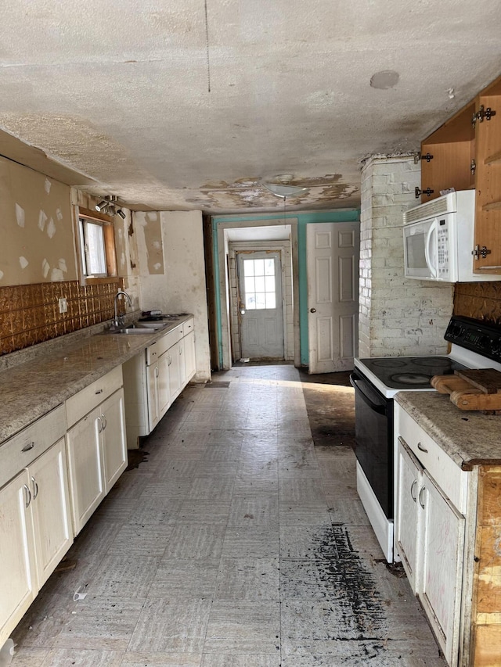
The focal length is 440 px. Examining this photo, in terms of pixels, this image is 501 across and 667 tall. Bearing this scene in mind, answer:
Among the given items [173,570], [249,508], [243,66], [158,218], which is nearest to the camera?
[243,66]

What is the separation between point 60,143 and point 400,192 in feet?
6.94

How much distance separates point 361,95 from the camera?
6.49 feet

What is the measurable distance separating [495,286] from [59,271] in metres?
2.94

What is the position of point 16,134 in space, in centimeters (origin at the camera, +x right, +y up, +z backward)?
(-122, 104, -231)

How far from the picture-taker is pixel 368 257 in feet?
10.2

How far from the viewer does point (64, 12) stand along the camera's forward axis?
4.17ft

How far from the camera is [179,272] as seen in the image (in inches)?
220

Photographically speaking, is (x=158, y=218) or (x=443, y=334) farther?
(x=158, y=218)

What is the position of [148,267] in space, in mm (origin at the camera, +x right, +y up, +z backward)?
(-1282, 825, -5559)

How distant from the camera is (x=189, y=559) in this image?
7.35 ft

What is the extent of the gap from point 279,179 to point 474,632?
326 cm

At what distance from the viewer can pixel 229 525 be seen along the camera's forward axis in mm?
2525

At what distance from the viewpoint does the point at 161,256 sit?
5.55 metres

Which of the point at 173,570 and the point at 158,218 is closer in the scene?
the point at 173,570

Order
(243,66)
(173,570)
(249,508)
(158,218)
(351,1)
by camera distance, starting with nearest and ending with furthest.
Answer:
(351,1) → (243,66) → (173,570) → (249,508) → (158,218)

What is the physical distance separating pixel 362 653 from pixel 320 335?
4383mm

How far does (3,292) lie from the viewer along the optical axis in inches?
105

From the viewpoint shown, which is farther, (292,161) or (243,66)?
(292,161)

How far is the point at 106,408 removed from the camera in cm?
265

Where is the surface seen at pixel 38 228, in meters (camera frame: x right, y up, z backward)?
(-1.48, 0.73, -3.09)

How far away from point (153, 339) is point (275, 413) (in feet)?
4.94

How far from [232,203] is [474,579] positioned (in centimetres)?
439
